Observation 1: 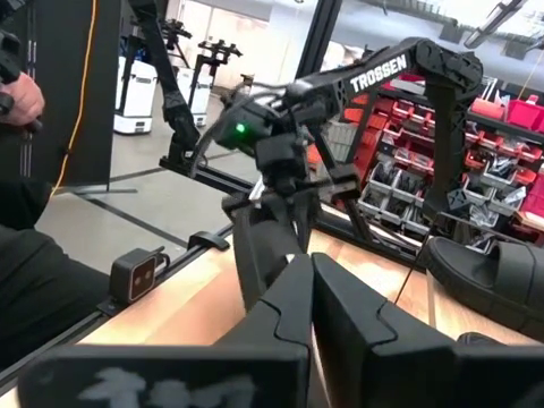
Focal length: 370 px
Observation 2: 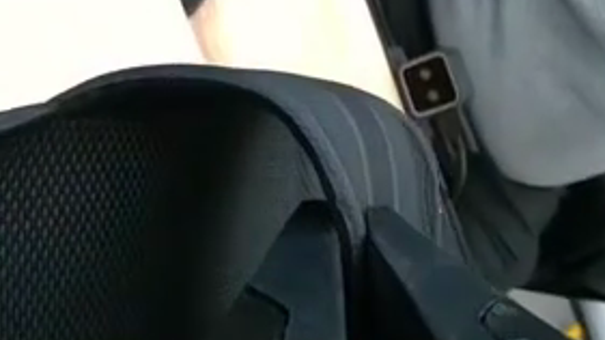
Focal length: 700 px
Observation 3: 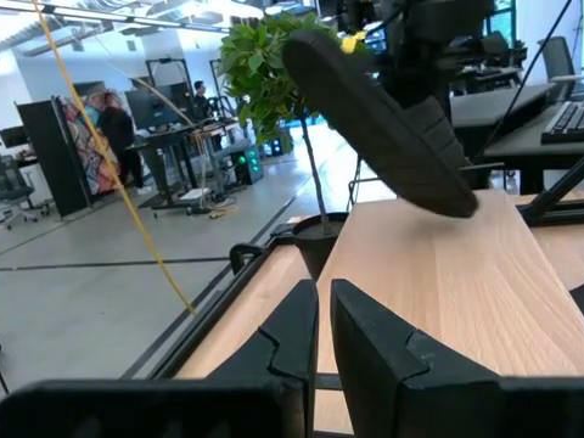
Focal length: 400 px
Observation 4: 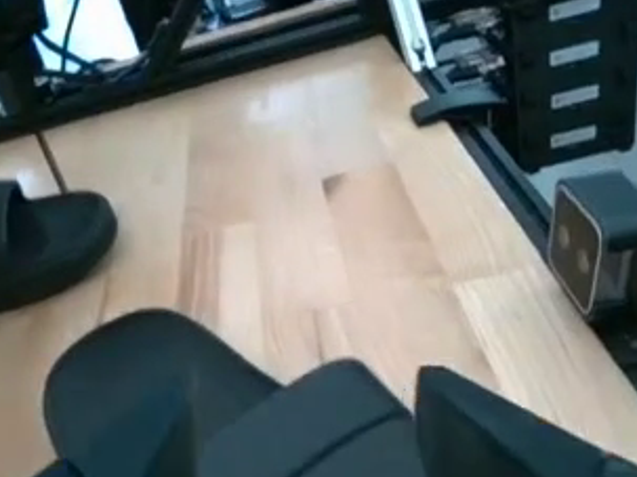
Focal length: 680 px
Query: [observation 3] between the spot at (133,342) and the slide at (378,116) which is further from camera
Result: spot at (133,342)
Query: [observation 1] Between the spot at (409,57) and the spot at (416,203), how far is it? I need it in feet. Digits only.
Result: 5.2
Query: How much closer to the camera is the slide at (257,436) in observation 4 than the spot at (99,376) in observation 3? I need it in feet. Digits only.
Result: 6.2
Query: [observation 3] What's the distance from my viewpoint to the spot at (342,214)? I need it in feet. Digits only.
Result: 2.3
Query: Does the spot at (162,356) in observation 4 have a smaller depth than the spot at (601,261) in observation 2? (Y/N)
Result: Y
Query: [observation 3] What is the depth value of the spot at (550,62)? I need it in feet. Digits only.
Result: 10.6
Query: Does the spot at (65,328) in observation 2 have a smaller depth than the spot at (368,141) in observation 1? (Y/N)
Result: Y
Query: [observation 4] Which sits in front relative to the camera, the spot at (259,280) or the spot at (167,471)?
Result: spot at (167,471)
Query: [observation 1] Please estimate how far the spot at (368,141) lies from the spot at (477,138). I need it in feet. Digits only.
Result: 2.0
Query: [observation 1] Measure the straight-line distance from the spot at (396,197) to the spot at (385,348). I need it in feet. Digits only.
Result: 7.0
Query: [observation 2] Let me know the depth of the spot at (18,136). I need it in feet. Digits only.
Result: 0.4
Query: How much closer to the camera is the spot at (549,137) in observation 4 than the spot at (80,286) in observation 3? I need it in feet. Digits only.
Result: 8.3
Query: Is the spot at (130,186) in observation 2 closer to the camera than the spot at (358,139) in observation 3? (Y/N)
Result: Y
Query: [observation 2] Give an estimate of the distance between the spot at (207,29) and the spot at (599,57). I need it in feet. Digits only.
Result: 1.9
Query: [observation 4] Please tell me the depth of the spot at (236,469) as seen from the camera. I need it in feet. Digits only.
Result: 0.6
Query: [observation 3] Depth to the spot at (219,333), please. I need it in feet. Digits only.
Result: 1.9
